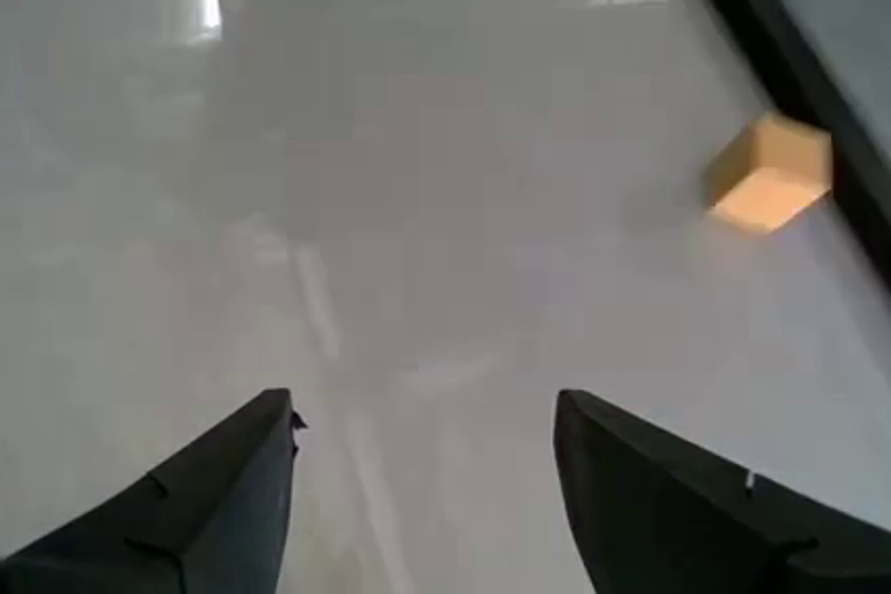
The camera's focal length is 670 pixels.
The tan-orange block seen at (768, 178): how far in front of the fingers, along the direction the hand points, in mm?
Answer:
172 mm
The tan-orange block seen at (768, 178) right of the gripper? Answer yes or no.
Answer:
yes
